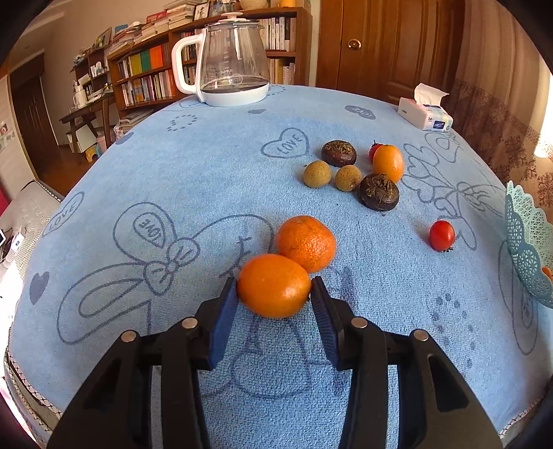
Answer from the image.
closer to camera (the tangerine at (273, 286) vs the smooth orange at (304, 240)) = The tangerine
the tangerine at (273, 286) width (real) = 4 cm
the tissue box at (427, 117) depth = 32 cm
